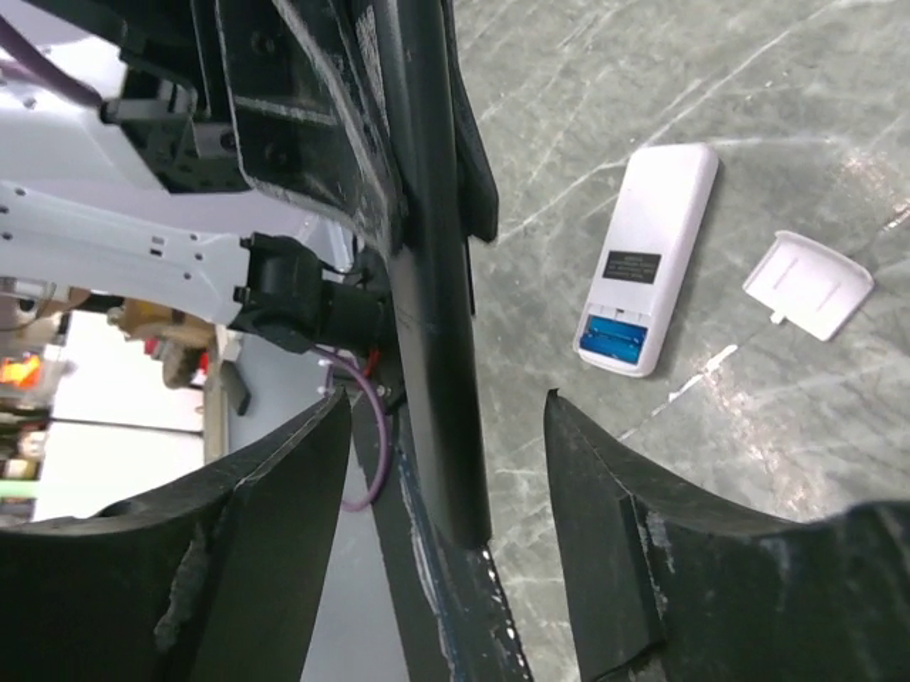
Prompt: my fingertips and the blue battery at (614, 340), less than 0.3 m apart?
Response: yes

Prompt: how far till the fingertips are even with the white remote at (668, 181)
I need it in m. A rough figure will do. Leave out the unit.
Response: 0.19

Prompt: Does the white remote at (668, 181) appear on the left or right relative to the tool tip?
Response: right

